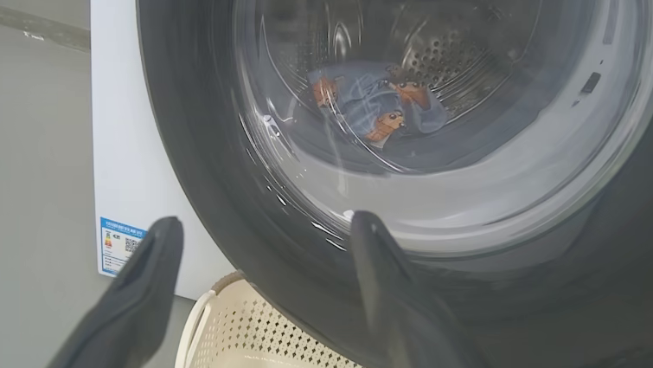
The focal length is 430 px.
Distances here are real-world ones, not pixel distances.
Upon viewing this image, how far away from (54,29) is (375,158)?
852mm

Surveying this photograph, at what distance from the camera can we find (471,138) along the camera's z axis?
17.45 inches

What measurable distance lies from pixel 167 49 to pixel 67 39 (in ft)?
2.42

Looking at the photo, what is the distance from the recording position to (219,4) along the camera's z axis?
0.34m

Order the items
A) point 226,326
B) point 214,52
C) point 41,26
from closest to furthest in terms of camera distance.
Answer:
point 214,52, point 226,326, point 41,26

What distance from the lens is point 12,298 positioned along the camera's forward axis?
19.88 inches

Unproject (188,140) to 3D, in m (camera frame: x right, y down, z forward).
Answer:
(-0.134, -0.041, 0.389)

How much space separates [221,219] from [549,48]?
0.34 meters

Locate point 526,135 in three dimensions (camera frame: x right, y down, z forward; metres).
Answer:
(0.199, -0.049, 0.434)

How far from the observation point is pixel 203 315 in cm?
44.7

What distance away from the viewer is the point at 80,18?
85.7 cm

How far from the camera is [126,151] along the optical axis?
0.44 m

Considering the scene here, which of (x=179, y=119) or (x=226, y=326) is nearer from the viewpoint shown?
(x=179, y=119)

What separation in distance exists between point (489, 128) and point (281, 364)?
0.39 m

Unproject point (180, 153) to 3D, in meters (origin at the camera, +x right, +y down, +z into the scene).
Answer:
(-0.142, -0.029, 0.392)

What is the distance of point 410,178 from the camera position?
46.6 cm

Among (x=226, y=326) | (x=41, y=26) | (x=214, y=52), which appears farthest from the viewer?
(x=41, y=26)

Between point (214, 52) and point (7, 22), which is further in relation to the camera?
point (7, 22)

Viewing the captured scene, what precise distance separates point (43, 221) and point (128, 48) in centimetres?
40.1

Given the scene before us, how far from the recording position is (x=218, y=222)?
38.4cm

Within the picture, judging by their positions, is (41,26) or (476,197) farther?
(41,26)

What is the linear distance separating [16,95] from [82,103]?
0.428ft

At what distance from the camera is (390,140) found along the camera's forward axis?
1.503 ft
